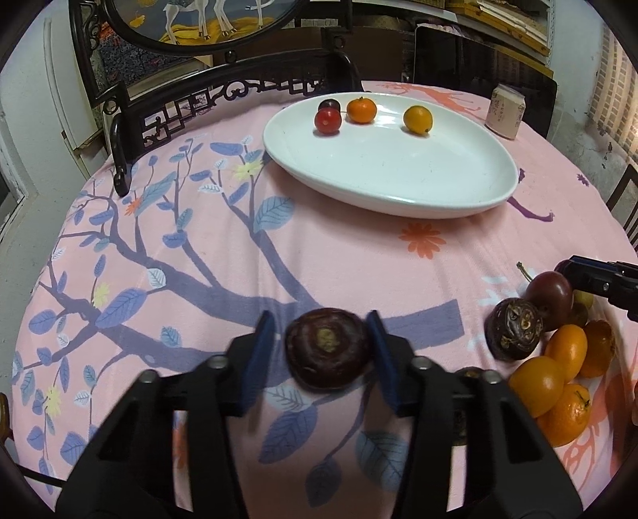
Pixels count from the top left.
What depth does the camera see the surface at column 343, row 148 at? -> The camera is 9.1 inches from the surface at column 343, row 148.
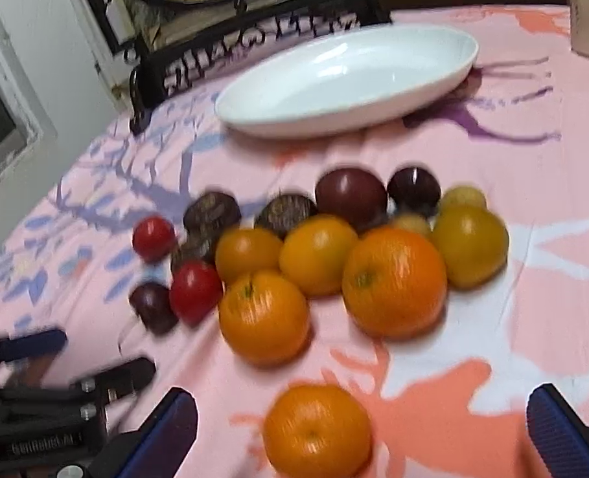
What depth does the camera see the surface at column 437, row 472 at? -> The camera is 4.5 inches from the surface at column 437, row 472.
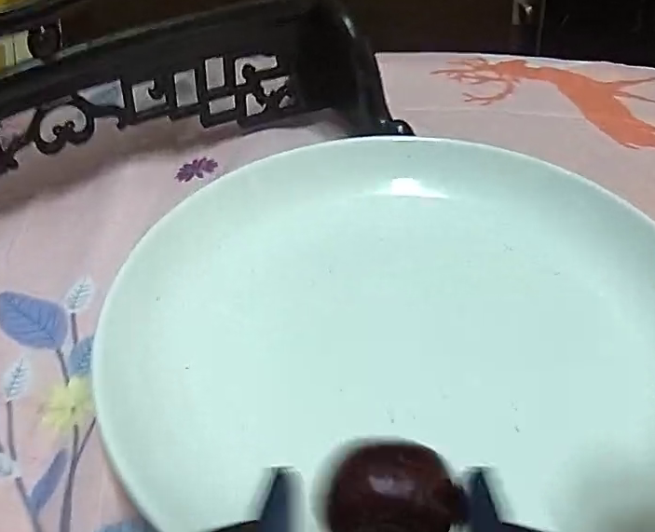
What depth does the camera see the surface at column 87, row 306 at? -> The camera is 10.0 inches from the surface at column 87, row 306.
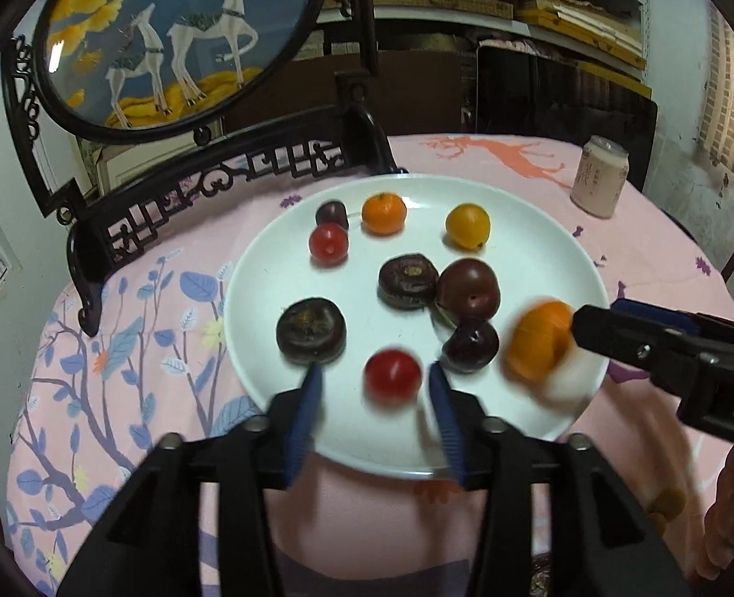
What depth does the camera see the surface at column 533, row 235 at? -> The camera is 8.5 inches from the surface at column 533, row 235.
